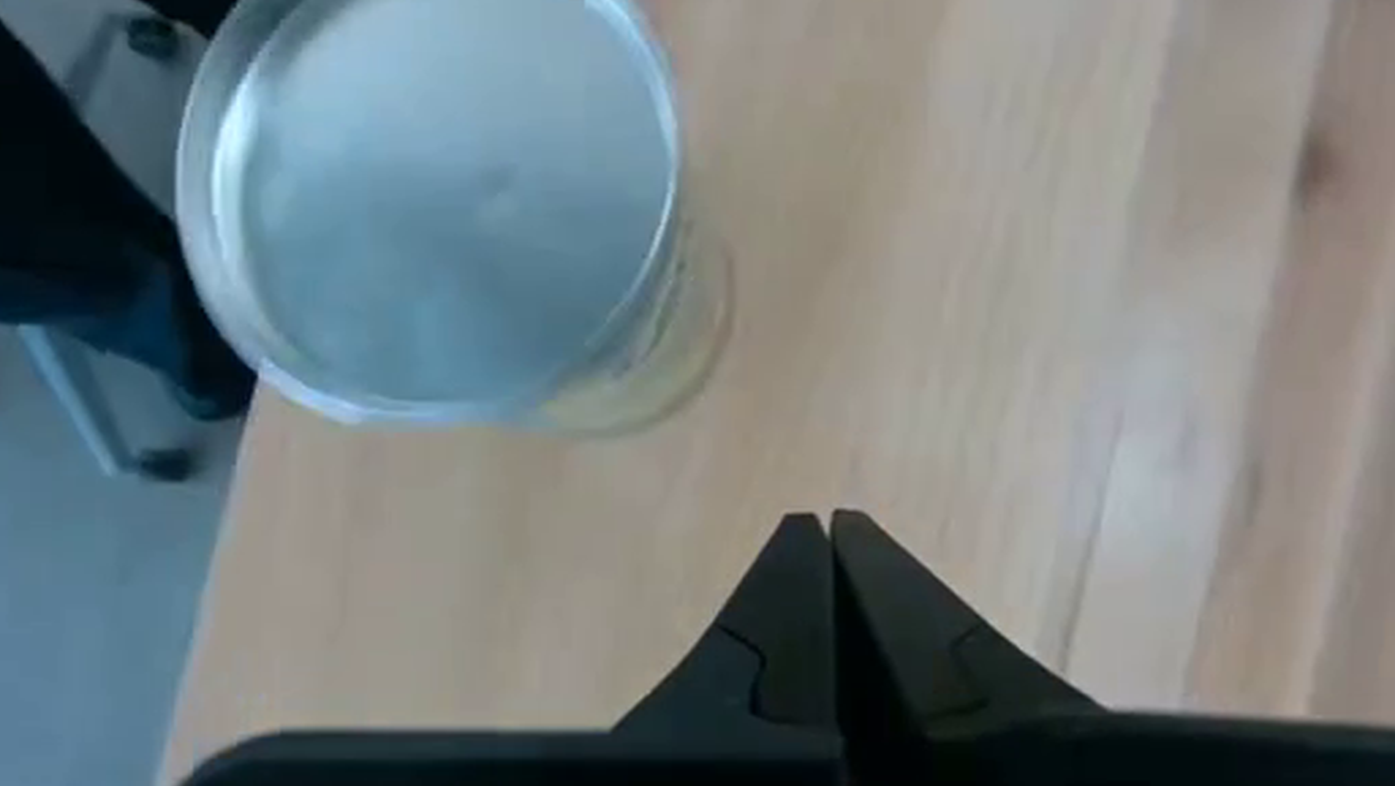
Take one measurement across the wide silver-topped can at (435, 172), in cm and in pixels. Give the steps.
Real span ≈ 6.7 cm
Opposite edges: (178, 172), (681, 172)
Span in the image = 681 - 178 = 503 px
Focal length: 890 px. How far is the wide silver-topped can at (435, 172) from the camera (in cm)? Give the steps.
Depth = focal length · real span / span in the image = 890 · 6.7 / 503 = 11.9 cm
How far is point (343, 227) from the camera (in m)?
0.118
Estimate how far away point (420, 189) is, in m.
0.117
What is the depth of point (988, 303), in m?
0.200
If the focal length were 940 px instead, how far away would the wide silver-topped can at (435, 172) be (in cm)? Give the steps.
Depth = focal length · real span / span in the image = 940 · 6.7 / 503 = 12.5 cm
